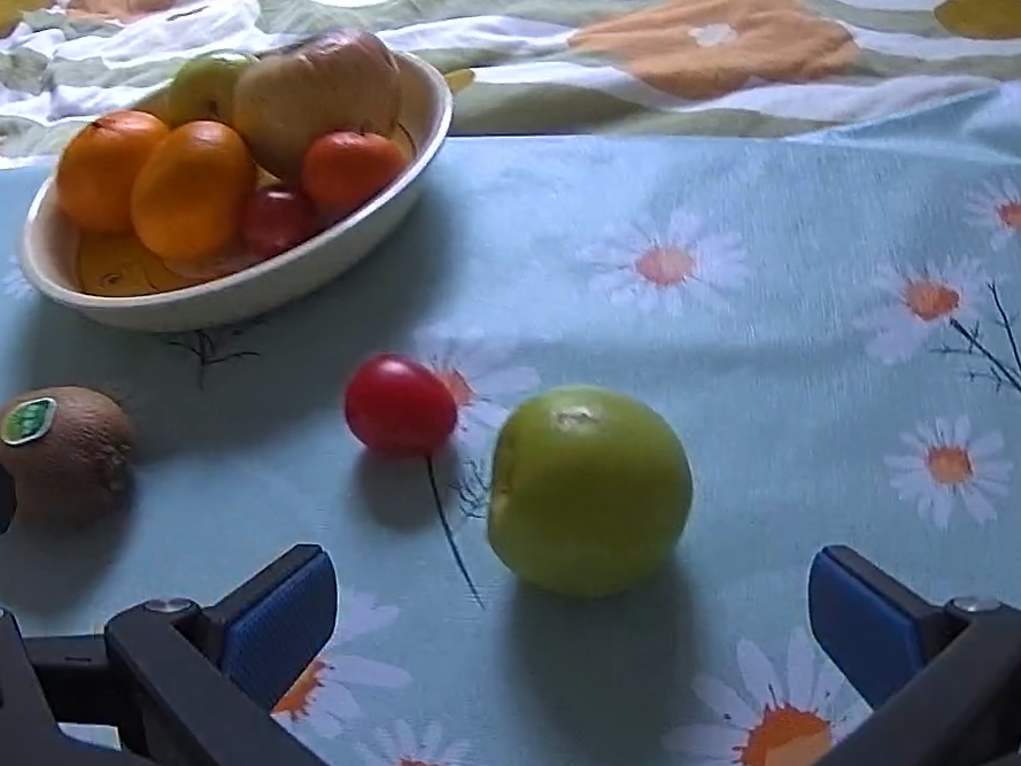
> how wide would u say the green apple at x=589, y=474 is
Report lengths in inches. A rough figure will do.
2 in
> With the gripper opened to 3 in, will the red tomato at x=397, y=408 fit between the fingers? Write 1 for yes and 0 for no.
1
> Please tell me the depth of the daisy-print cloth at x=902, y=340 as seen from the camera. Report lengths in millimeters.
278 mm
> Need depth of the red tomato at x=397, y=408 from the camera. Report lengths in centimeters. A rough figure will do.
25 cm
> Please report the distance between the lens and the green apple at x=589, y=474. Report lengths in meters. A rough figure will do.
0.20 m
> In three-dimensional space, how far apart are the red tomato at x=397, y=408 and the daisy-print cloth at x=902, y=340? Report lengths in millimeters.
169 mm
